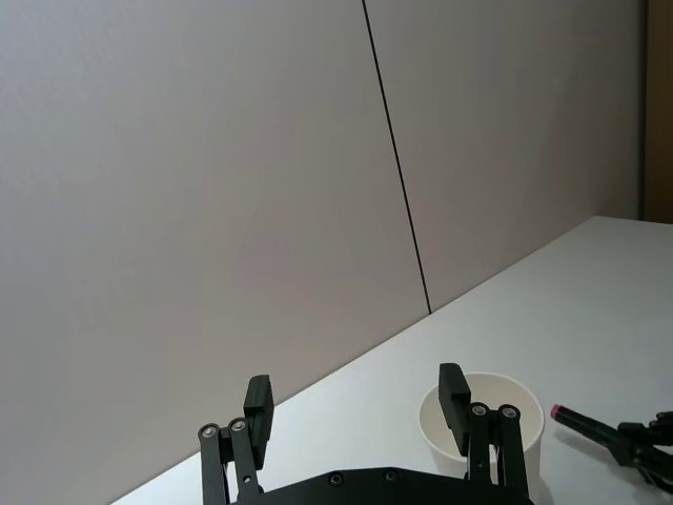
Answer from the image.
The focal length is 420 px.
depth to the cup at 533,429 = 28.2 cm
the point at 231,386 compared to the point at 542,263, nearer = The point at 231,386
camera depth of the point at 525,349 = 51.6 cm
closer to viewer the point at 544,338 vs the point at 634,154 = The point at 544,338
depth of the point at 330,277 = 53.9 cm
